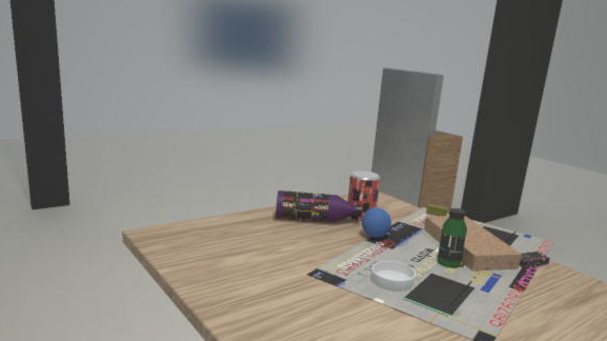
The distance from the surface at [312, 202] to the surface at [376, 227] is 16 centimetres.
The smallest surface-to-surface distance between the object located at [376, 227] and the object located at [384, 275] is 14 centimetres.
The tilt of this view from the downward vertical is 75°.
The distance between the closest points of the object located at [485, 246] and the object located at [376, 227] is 10 centimetres.
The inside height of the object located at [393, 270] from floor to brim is 2 centimetres.
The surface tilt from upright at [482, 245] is 90°.
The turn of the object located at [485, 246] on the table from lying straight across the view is 78°.
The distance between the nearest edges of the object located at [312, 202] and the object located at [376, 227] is 3 centimetres.
